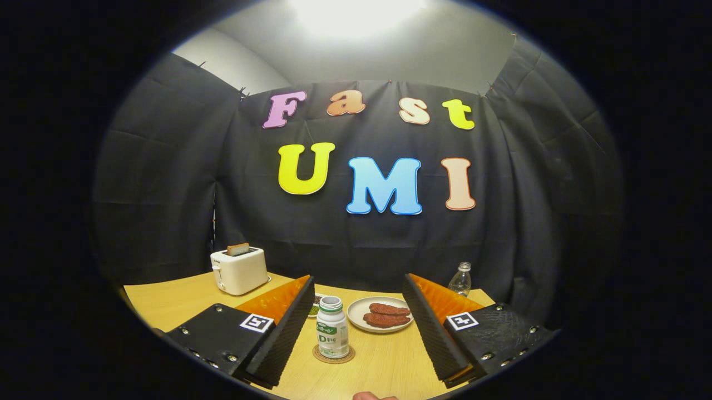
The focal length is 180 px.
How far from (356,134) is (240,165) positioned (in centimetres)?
74.8

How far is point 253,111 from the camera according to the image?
0.989 metres

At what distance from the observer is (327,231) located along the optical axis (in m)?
0.836

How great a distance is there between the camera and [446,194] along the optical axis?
30.94 inches

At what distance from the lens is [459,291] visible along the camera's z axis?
0.348 metres

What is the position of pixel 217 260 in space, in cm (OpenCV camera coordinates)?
(-47.7, 20.3, 44.5)

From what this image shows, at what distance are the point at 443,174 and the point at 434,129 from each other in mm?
297

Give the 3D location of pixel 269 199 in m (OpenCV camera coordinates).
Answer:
(-0.487, -0.048, 0.896)

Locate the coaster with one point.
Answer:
[335,361]

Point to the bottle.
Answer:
(332, 327)

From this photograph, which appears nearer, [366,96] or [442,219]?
[442,219]

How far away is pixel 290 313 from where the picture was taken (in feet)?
0.264

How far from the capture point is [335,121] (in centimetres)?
90.9

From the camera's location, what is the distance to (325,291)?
0.625 metres

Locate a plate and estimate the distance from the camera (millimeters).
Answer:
(356, 321), 416 millimeters

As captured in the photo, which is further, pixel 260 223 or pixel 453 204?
pixel 260 223

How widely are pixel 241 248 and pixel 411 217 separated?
2.397 ft

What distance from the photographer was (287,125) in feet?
3.115

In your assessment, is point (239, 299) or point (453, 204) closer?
point (239, 299)

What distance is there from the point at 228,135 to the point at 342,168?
38.14 inches
